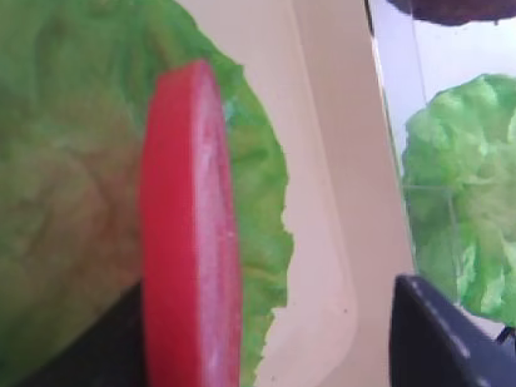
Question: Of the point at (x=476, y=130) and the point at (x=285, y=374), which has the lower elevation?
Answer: the point at (x=285, y=374)

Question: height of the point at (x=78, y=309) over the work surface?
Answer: 2.0cm

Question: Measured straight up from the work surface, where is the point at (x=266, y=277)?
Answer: 2.3cm

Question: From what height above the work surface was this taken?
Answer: 14.2cm

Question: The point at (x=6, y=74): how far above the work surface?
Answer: 1.9cm

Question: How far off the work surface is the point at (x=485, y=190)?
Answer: 3.1cm

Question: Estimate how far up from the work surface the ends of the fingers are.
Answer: 6.3cm

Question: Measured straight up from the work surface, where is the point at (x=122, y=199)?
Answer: 2.0cm

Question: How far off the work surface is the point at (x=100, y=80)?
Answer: 1.9cm

